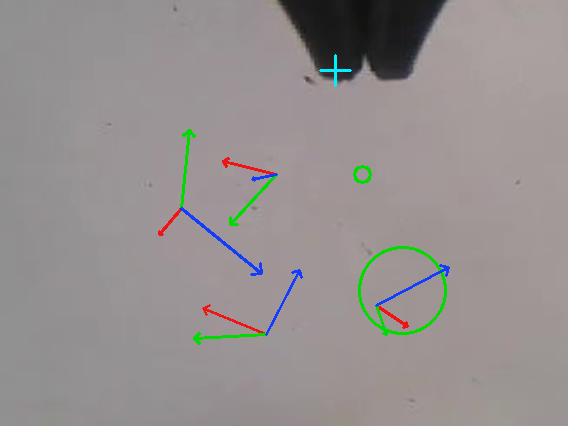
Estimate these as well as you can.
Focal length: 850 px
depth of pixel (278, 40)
about 36.1 cm
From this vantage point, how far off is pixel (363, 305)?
about 38.2 cm
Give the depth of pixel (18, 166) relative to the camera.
about 35.8 cm
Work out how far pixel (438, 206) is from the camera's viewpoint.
about 37.9 cm
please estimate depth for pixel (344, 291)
about 38.0 cm
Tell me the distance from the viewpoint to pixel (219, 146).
about 36.5 cm
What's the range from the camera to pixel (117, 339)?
about 37.3 cm
